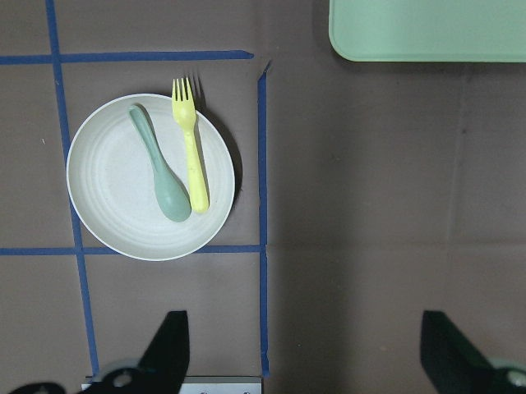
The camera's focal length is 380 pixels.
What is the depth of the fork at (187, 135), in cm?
45.8
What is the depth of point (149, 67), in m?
0.456
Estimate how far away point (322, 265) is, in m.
0.510
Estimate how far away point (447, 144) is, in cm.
47.5
